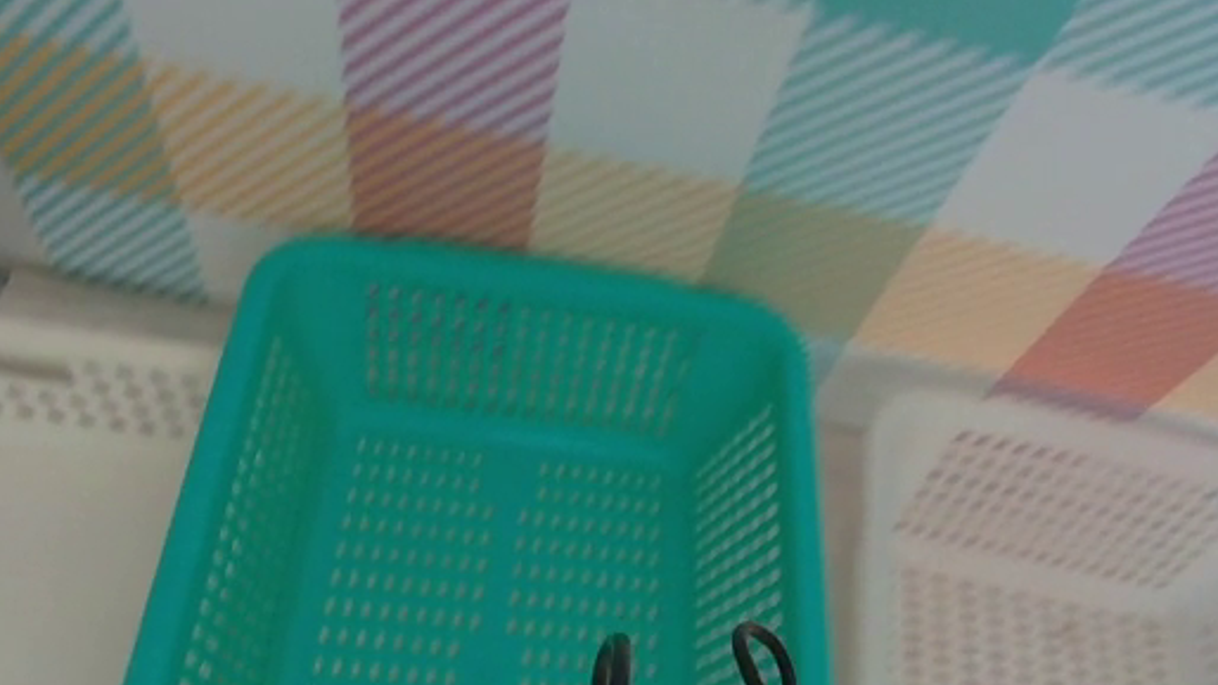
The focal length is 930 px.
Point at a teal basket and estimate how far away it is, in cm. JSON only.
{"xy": [472, 463], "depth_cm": 50.2}
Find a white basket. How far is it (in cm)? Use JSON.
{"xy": [1110, 607], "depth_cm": 52.2}
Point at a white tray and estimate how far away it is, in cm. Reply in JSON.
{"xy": [10, 451], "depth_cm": 45.9}
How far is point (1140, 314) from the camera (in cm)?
44.7
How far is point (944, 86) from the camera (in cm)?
35.5
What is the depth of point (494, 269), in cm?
44.0
